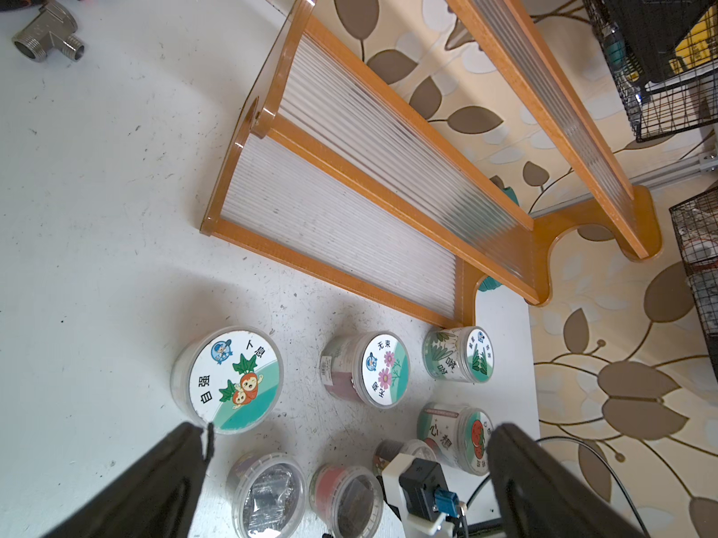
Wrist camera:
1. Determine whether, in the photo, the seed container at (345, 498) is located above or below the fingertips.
below
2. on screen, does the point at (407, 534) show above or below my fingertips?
below
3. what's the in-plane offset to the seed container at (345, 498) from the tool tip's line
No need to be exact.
0 centimetres left, 28 centimetres down
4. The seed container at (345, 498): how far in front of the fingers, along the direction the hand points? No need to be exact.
13 centimetres
